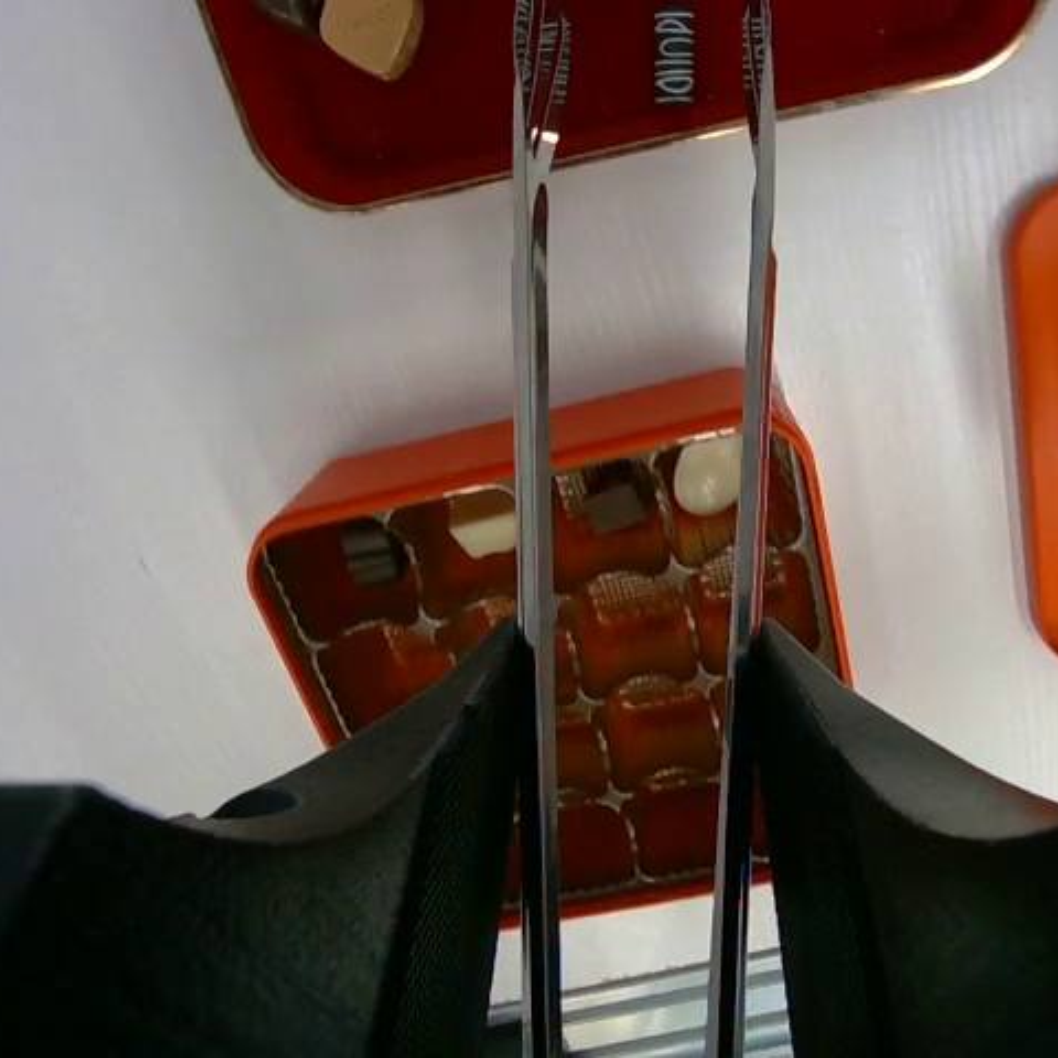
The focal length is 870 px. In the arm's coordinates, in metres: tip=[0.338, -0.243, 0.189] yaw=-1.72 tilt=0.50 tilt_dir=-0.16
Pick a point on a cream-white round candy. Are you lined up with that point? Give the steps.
Cream-white round candy: at (706, 472)
Where the gripper would land: (639, 451)
Gap right in the image ≈ 0.023 m
Gap up in the image ≈ -0.018 m
Image right, in the arm's axes = (cos(yaw), sin(yaw)) = (cos(-1.72), sin(-1.72)) = (-0.149, -0.989)
Image up, in the arm's axes = (-sin(yaw), cos(yaw)) = (0.989, -0.149)
Move = gap right * image right + gap up * image up = 0.023 * (-0.149, -0.989) + (-0.018) * (0.989, -0.149) = (-0.021, -0.020) m
Goal = tip + move = (0.338, -0.243) + (-0.021, -0.020) = (0.317, -0.263) m
Distance to move = sqrt((-0.021)^2 + (-0.020)^2) = 0.029 m
Lined up (within 0.02 m)? 0.029 >= 0.02, so no
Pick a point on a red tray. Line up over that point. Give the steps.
Red tray: at (353, 142)
Where the gripper would land: (639, 451)
Gap right in the image ≈ -0.091 m
Gap up in the image ≈ 0.087 m
Image right, in the arm's axes = (cos(yaw), sin(yaw)) = (cos(-1.72), sin(-1.72)) = (-0.149, -0.989)
Image up, in the arm's axes = (-sin(yaw), cos(yaw)) = (0.989, -0.149)
Move = gap right * image right + gap up * image up = -0.091 * (-0.149, -0.989) + 0.087 * (0.989, -0.149) = (0.100, 0.077) m
Goal = tip + move = (0.338, -0.243) + (0.100, 0.077) = (0.438, -0.166) m
Distance to move = sqrt(0.100^2 + 0.077^2) = 0.126 m
Lined up before the move (within 0.02 m)? 0.126 >= 0.02, so no
